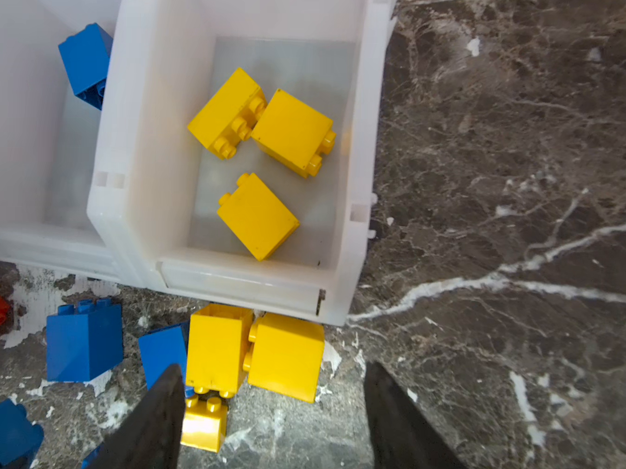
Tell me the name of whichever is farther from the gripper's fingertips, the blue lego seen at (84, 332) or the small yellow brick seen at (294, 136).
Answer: The blue lego.
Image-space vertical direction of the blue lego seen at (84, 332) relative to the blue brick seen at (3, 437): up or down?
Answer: Up.
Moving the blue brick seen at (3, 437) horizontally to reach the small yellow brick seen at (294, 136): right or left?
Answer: Right.
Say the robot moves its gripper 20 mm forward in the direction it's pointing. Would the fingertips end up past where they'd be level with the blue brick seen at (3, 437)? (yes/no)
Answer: No.
